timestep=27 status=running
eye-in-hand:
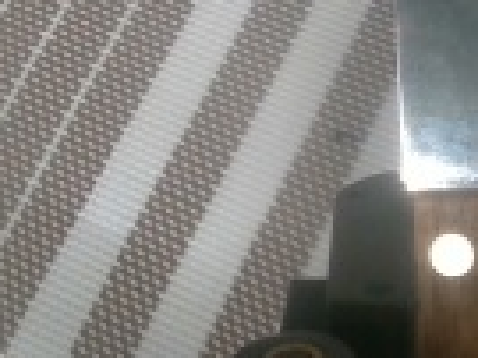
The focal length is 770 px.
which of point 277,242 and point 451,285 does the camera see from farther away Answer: point 277,242
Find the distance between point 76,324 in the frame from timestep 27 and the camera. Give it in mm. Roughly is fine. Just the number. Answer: 155
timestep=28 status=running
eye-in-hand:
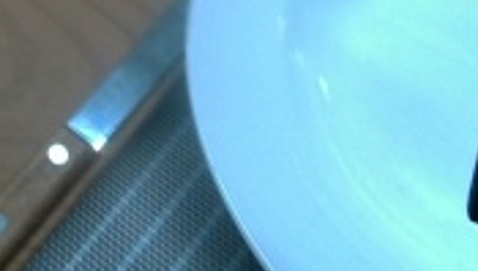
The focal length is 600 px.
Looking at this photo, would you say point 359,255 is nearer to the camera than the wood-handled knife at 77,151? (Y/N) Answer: Y.
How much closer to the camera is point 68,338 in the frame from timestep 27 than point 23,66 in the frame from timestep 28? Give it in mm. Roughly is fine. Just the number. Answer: 45
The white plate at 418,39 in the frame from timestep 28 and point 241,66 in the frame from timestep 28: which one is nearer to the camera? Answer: point 241,66 in the frame from timestep 28
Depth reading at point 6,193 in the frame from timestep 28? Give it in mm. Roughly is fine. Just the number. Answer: 182
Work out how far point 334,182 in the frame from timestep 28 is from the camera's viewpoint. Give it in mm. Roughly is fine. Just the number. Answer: 182
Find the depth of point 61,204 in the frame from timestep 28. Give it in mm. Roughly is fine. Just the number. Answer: 184
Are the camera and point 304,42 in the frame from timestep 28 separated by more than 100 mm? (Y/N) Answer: Y.
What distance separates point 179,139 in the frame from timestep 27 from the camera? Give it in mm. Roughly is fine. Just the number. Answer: 160
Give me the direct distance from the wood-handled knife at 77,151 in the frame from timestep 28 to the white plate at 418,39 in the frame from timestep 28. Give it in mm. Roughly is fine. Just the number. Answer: 121
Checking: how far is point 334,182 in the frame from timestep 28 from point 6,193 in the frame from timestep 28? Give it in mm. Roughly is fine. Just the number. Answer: 100
